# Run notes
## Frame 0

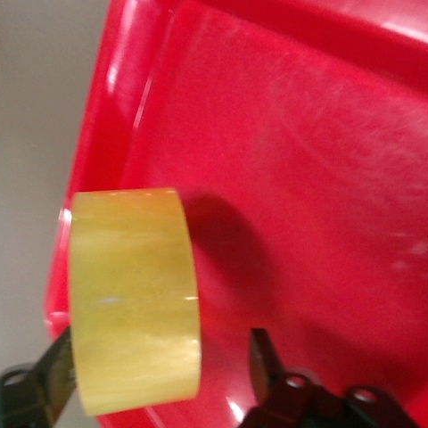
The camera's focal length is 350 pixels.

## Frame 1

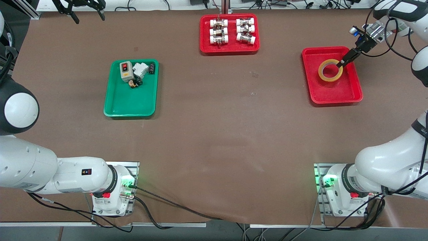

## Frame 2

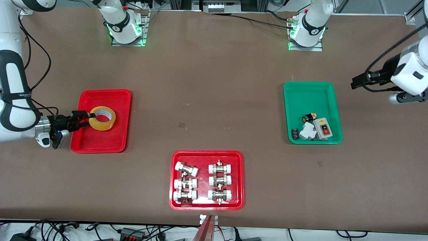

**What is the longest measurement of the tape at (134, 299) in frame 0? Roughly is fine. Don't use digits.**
nine centimetres

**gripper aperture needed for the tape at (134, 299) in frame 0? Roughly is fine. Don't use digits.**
five centimetres

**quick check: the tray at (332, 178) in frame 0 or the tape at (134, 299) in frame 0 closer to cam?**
the tape

